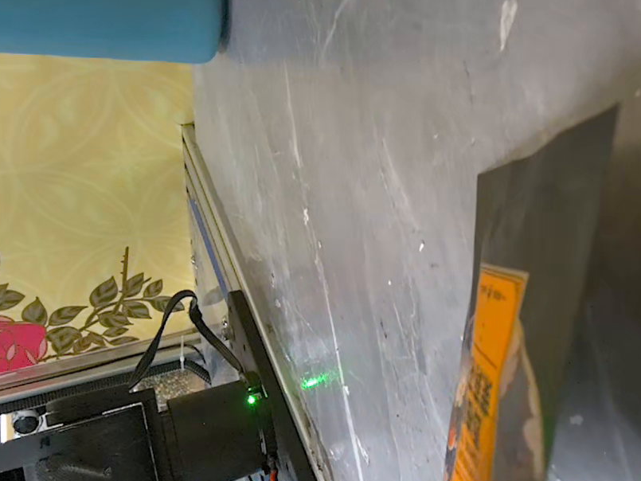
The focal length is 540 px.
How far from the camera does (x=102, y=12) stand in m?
0.330

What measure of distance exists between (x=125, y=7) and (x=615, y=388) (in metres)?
0.317

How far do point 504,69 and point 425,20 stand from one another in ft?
0.122

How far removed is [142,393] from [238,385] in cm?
5.8

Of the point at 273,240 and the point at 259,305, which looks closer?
the point at 273,240

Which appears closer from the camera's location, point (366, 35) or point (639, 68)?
point (639, 68)

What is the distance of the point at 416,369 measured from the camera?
186 mm

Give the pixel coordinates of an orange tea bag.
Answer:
(487, 384)

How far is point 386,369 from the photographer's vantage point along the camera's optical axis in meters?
0.209

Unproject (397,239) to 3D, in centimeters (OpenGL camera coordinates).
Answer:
(2.8, 0.0, -18.4)

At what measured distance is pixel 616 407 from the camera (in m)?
0.099

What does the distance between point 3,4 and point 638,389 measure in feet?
1.100

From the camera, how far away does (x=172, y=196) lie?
2.104ft

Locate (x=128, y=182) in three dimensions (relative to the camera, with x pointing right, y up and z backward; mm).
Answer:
(-187, 52, -616)

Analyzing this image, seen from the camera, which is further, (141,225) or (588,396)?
(141,225)

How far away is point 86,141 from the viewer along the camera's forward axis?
57.6 centimetres

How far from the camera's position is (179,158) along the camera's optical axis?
0.614m

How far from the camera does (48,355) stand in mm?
721
